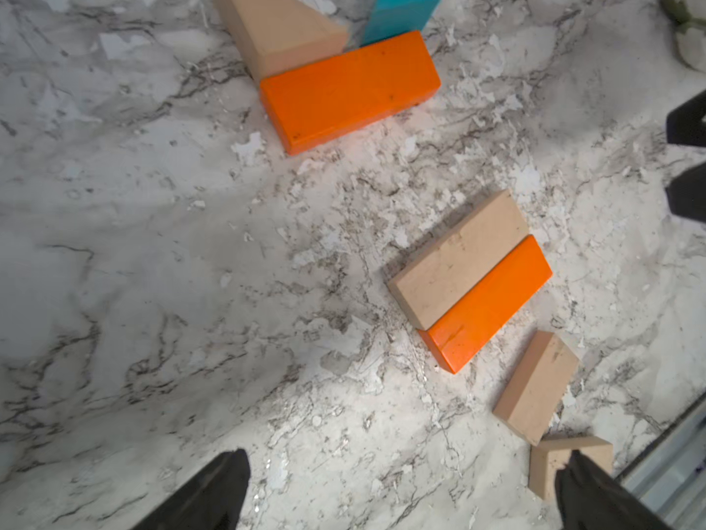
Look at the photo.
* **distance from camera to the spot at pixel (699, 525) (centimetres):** 23
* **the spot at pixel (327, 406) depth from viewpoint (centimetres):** 17
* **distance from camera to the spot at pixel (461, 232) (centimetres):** 18
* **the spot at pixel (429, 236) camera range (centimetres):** 19
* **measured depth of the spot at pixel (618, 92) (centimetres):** 23
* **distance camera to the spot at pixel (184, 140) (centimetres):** 16
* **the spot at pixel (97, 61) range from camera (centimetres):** 15
